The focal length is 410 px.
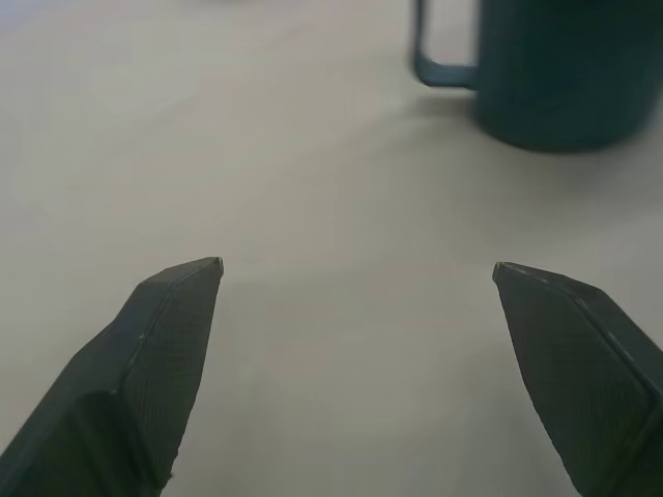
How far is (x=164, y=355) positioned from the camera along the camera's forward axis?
2.67 inches

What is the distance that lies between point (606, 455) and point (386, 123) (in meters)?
0.147

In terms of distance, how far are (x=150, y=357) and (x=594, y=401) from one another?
0.071 metres

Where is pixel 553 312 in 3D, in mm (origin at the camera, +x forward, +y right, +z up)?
(76, 42, -12)

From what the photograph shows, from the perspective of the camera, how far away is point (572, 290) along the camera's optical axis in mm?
73

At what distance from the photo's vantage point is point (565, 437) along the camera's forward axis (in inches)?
2.82

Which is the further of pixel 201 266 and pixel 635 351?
pixel 201 266

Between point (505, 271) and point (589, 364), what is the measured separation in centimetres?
3.2

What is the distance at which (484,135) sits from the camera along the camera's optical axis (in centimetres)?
16.9

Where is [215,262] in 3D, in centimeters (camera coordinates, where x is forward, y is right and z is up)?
(9.4, -2.7, -0.3)

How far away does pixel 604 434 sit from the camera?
0.207 feet

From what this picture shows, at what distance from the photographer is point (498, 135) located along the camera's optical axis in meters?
0.167

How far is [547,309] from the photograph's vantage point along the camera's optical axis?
0.078 meters

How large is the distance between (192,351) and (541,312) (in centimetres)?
6.9

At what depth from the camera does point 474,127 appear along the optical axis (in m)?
0.172

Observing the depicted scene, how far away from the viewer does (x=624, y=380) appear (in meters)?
0.059

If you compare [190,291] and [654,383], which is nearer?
[654,383]

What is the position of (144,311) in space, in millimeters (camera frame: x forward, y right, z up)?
(67, -31, -10)

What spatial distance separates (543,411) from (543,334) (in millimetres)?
15
